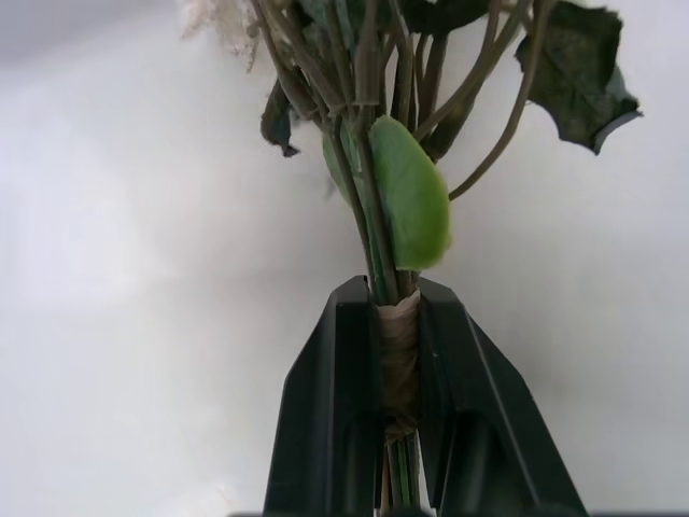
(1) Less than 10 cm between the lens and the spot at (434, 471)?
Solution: Yep
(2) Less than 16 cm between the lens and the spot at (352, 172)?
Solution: Yep
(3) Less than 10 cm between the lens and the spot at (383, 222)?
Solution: Yep
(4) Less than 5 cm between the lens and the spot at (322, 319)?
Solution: Nope
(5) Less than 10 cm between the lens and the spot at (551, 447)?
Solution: Yep
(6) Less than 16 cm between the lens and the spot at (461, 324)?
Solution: Yep
